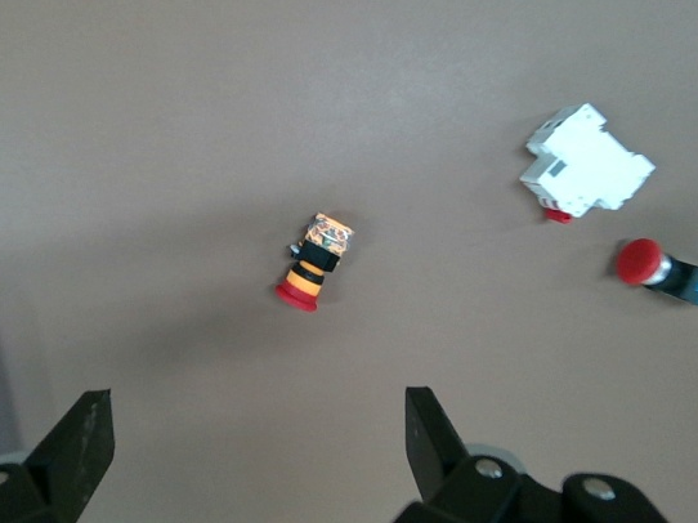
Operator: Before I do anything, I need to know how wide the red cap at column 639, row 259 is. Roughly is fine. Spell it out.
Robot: four centimetres
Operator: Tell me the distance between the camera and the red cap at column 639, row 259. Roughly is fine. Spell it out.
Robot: thirty-nine centimetres
